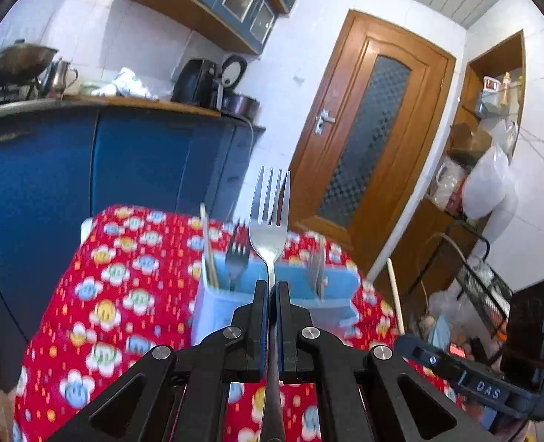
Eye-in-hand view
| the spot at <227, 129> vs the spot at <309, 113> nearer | the spot at <227, 129> |
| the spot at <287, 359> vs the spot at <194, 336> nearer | the spot at <287, 359> |
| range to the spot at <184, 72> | 0.99 m |
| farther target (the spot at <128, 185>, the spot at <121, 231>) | the spot at <128, 185> |
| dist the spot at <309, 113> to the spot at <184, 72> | 0.85 m |
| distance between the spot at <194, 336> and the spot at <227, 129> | 1.10 m |
